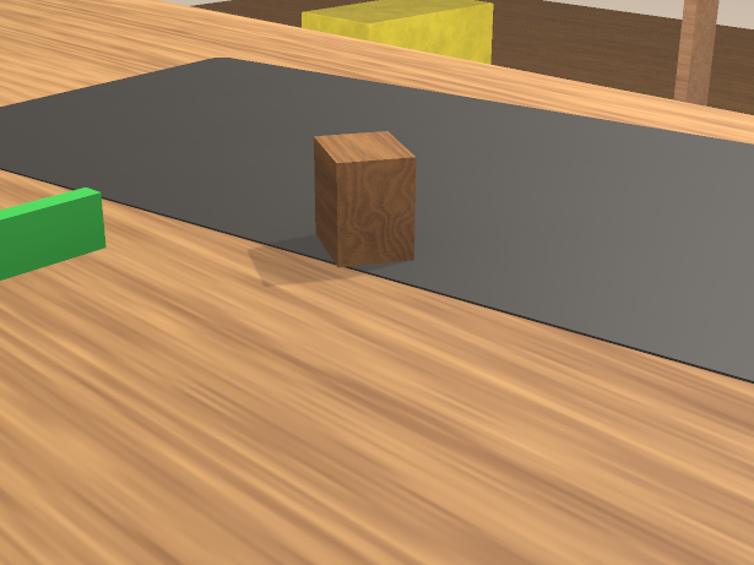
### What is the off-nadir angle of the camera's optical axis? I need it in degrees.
about 67 deg

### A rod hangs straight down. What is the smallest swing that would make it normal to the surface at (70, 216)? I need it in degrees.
about 90 deg

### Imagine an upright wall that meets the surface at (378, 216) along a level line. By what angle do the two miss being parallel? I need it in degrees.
about 0 deg

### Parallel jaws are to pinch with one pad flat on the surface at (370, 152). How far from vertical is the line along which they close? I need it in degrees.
about 0 deg

